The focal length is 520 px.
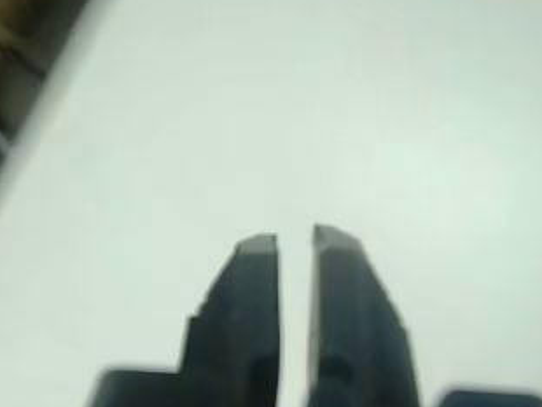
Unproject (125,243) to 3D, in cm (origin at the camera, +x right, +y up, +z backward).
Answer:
(-10.8, -3.0, -38.7)

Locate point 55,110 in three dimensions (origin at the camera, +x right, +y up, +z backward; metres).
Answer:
(-0.203, 0.085, -0.515)

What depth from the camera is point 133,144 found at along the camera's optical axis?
425 millimetres

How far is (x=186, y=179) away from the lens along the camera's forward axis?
1.229ft

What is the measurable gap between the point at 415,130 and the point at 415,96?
0.02 m

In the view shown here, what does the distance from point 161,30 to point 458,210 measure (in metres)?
0.32

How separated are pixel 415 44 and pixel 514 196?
0.374 ft

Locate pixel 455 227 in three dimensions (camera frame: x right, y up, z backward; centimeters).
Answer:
(9.0, -1.2, -24.9)

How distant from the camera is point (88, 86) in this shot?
496mm

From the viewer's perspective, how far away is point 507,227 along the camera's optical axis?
235 mm

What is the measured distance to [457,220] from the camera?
0.820 feet

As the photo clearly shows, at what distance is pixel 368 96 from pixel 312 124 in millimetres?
38

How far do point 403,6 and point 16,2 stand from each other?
2.19 metres

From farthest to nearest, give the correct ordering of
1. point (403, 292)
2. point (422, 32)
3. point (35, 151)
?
point (35, 151)
point (422, 32)
point (403, 292)

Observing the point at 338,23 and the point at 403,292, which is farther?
the point at 338,23

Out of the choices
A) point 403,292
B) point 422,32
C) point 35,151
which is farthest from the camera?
point 35,151

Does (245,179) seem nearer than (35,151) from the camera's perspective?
Yes

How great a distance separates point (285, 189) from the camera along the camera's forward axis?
31.9cm

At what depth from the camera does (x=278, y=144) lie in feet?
1.11

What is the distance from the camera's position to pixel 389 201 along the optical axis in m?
0.28

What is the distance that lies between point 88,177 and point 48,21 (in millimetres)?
2044

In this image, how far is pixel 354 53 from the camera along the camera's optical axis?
33.1cm
